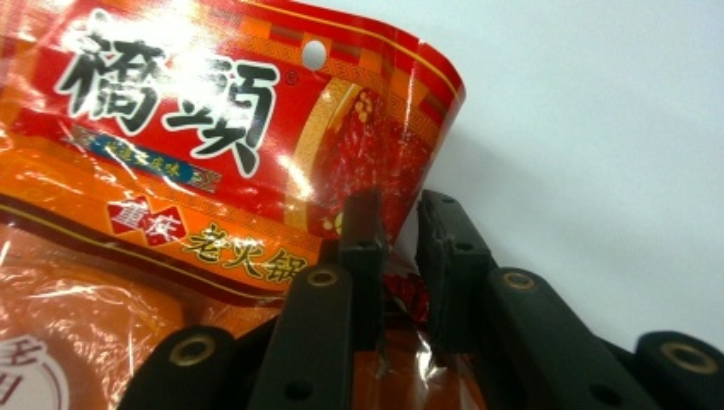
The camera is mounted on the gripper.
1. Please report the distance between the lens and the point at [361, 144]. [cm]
It's about 9.2 centimeters away.
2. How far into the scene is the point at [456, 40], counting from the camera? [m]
About 0.149 meters.
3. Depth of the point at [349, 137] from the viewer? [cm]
About 9.3 centimeters from the camera.
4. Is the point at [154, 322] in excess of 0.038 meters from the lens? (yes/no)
yes
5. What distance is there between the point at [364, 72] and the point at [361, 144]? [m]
About 0.018 meters.
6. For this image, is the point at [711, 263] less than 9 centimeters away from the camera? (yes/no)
no
